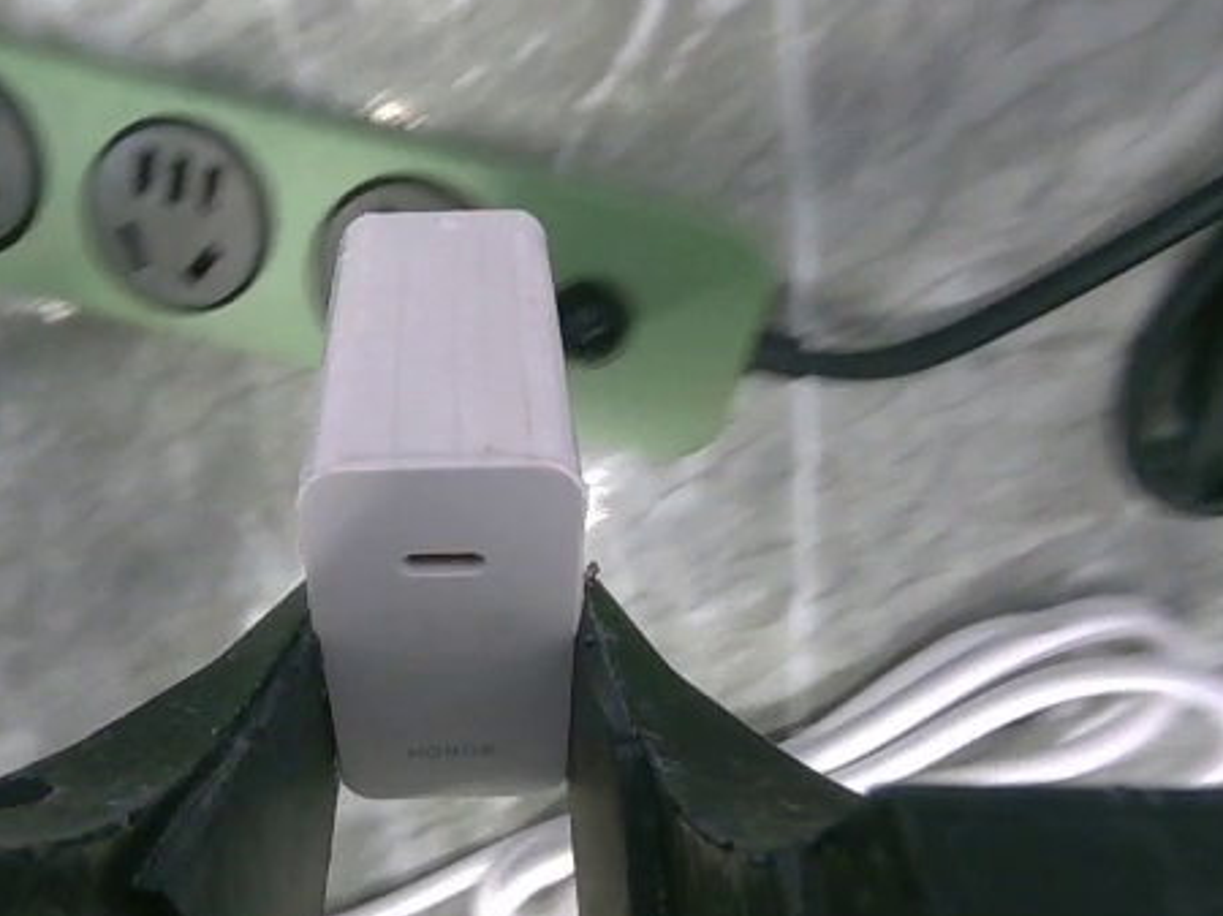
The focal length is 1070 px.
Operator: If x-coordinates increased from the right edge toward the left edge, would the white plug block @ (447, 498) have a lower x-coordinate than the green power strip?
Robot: No.
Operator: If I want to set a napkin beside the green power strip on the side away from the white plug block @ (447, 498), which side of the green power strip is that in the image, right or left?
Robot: Right.
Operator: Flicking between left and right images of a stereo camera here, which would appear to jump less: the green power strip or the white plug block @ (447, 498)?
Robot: The green power strip.
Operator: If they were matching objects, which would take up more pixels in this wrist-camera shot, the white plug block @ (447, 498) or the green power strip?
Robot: The white plug block.
